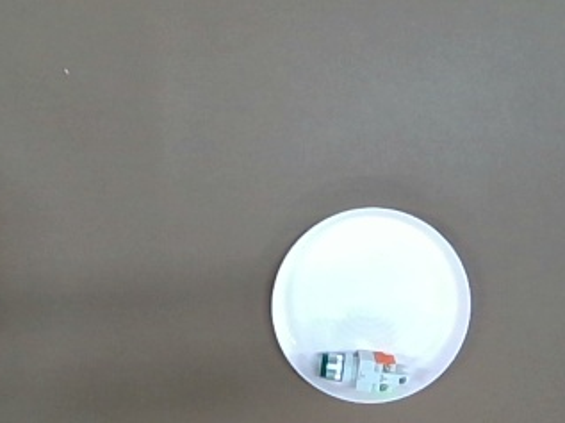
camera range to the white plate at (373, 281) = 65.6 centimetres
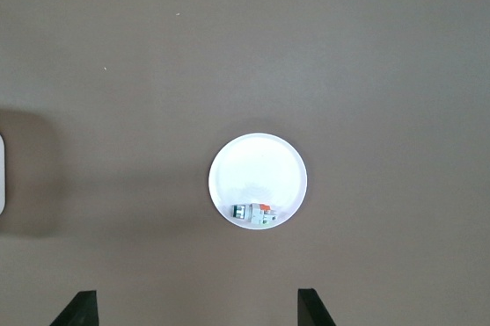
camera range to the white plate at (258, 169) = 65.4 centimetres
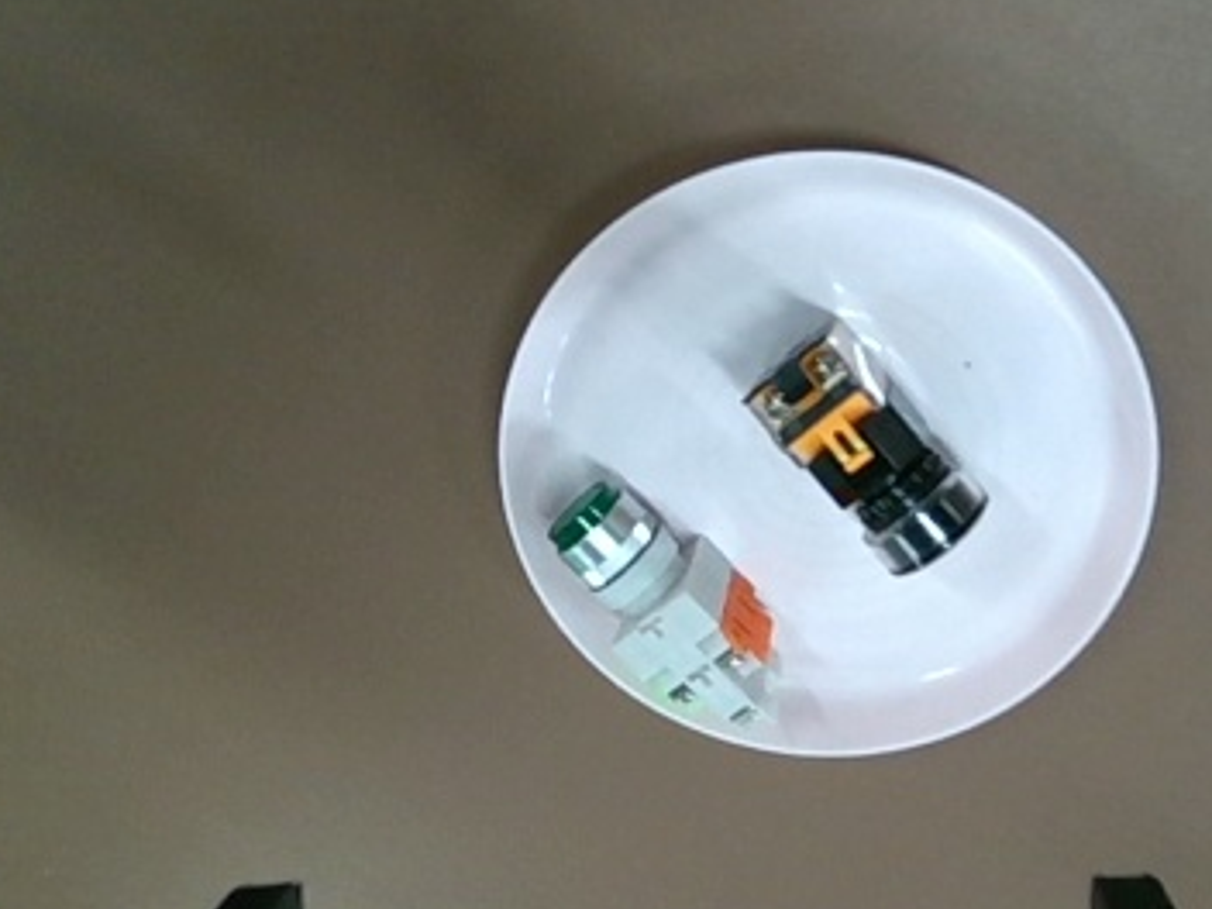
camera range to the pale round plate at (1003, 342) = 37.4 centimetres
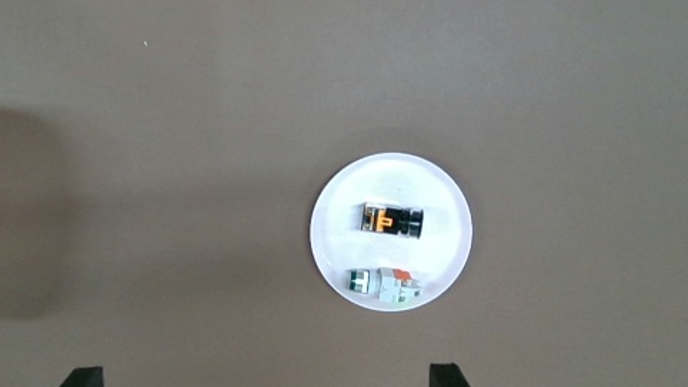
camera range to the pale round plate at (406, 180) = 64.0 centimetres
